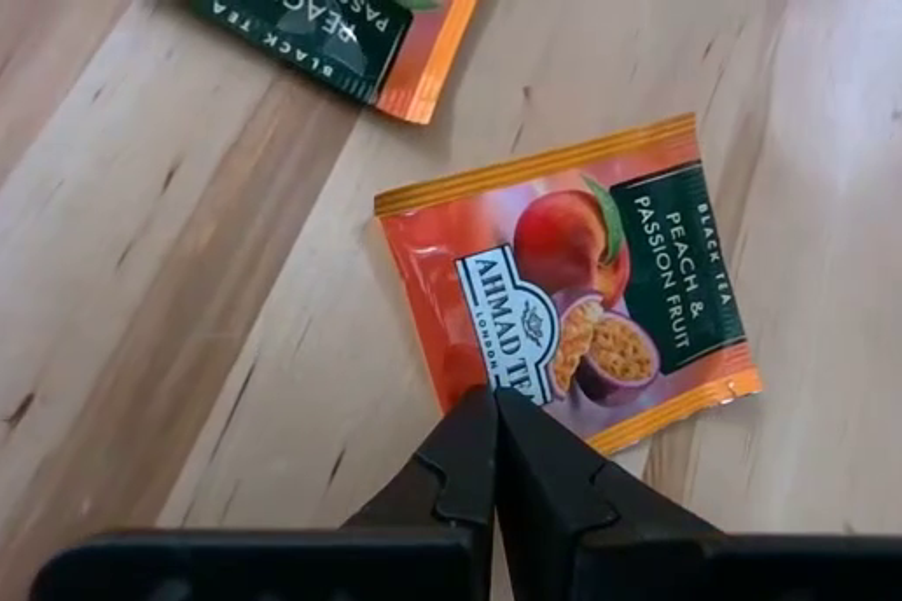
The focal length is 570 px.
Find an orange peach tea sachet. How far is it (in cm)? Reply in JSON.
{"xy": [558, 254], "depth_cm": 9.9}
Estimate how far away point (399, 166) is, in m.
0.087
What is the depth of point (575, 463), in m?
0.074
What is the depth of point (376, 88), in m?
0.084
